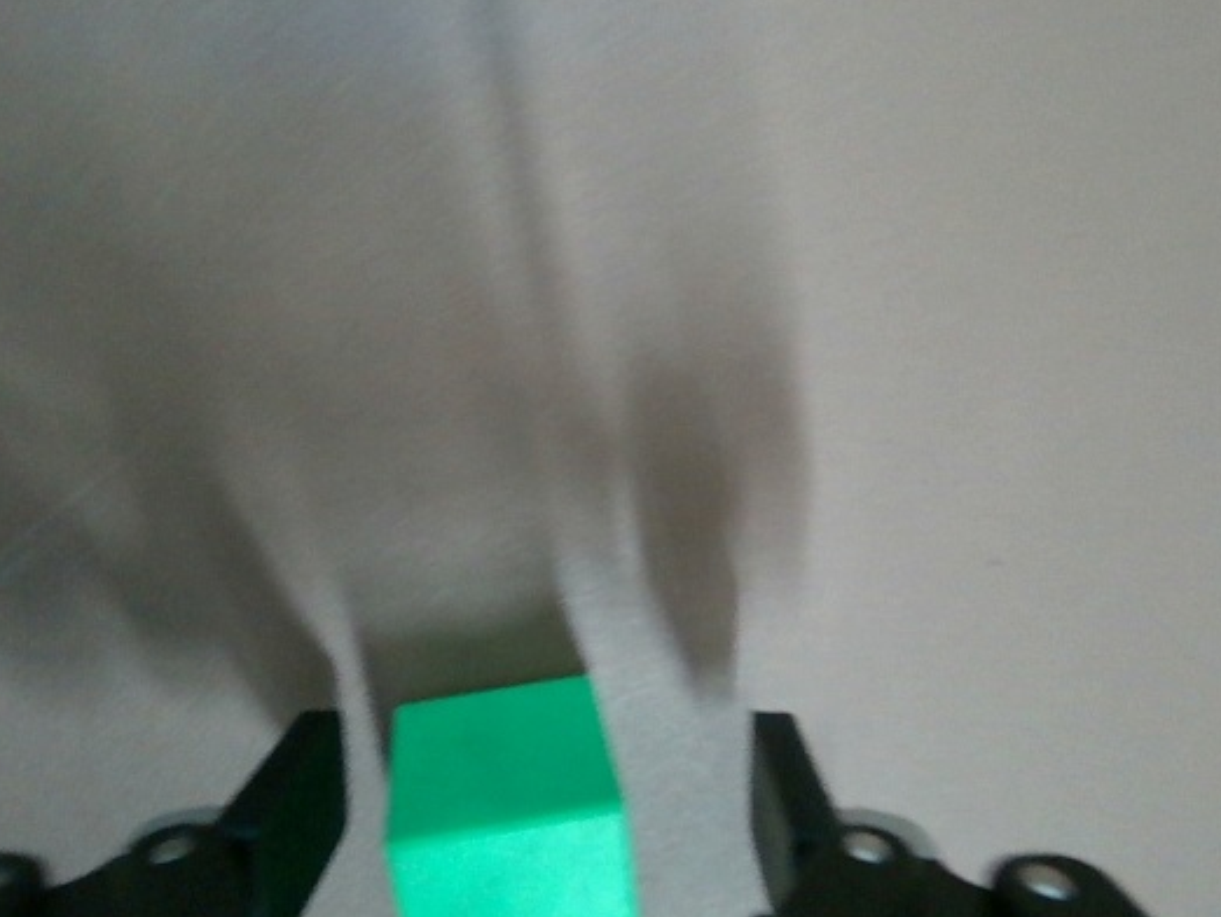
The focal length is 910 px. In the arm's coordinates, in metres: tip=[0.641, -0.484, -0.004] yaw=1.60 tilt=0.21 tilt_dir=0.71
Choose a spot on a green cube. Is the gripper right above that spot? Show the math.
Green cube: pixel (504, 836)
Where the gripper would land: (549, 787)
Offset right in the picture: about -0.008 m
Offset up in the picture: about 0.017 m (as if seen from straight overhead; perspective puts the point's pixel below the landing spot)
Picture right, in the arm's axes = (cos(yaw), sin(yaw)) = (cos(1.60), sin(1.60)) = (-0.029, 1.000)
Picture up, in the arm's axes = (-sin(yaw), cos(yaw)) = (-1.000, -0.029)
Move = offset right * picture right + offset up * picture up = -0.008 * (-0.029, 1.000) + 0.017 * (-1.000, -0.029) = (-0.017, -0.008) m
New position = tip + move = (0.641, -0.484) + (-0.017, -0.008) = (0.624, -0.492) m
Distance to move = sqrt((-0.017)^2 + (-0.008)^2) = 0.019 m
Lined up (within 0.02 m)? 0.019 < 0.02, so yes
